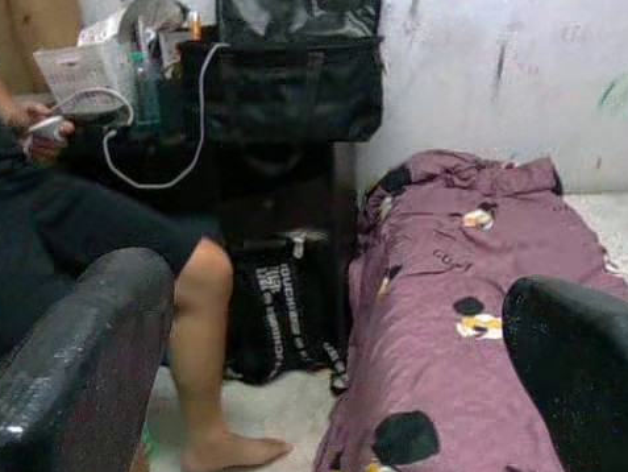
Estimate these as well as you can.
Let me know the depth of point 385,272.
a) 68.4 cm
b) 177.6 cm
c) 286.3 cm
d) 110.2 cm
d) 110.2 cm
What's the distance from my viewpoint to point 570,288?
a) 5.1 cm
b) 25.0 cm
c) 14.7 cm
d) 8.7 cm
d) 8.7 cm
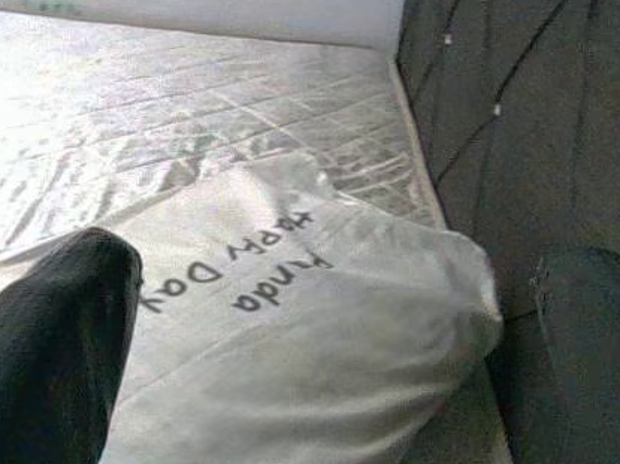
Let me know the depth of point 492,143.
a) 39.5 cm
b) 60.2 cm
b) 60.2 cm
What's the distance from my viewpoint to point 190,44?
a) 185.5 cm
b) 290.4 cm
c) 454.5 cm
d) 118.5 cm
d) 118.5 cm
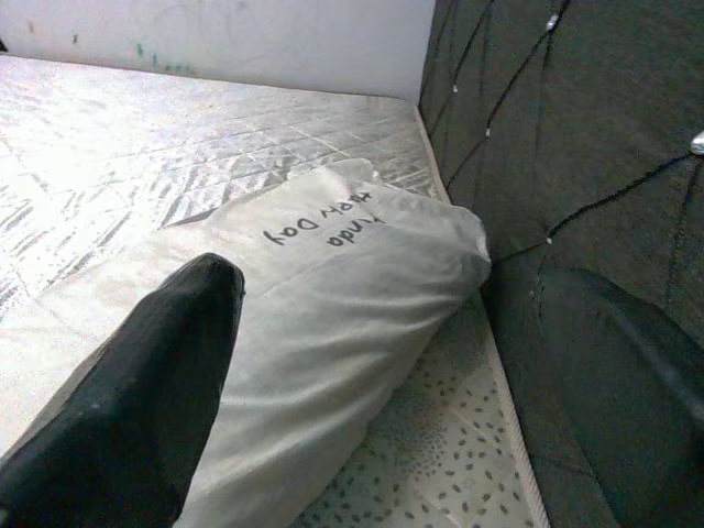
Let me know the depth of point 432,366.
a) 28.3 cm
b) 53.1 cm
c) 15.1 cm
b) 53.1 cm
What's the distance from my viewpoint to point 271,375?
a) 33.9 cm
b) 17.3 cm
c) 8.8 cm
a) 33.9 cm
